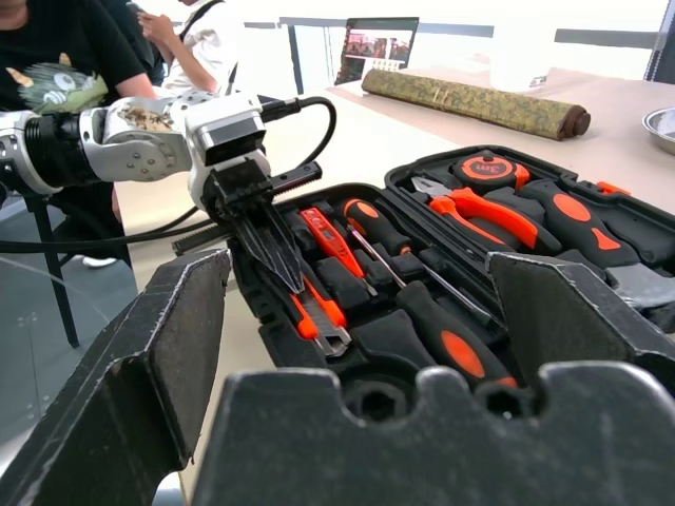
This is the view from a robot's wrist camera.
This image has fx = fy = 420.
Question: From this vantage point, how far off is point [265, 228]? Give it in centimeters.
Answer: 29.3cm

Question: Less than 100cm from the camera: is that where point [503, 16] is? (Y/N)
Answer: Y

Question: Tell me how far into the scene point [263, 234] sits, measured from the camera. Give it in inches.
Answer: 11.4in

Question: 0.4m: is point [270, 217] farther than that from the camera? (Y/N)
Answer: N

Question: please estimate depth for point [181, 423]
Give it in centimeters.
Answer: 6.7cm

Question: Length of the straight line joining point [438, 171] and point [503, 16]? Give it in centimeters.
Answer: 38.2cm

